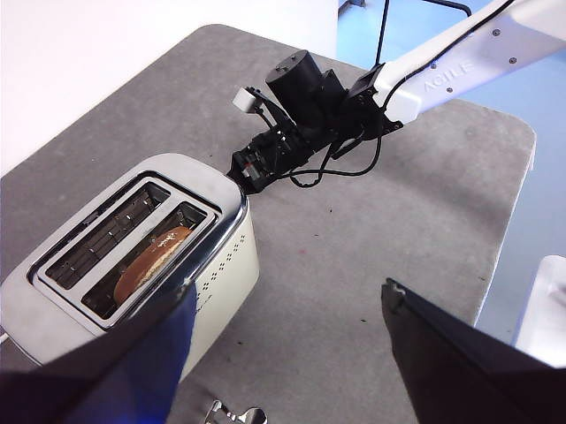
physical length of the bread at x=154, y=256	0.10 m
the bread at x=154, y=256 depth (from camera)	0.40 m
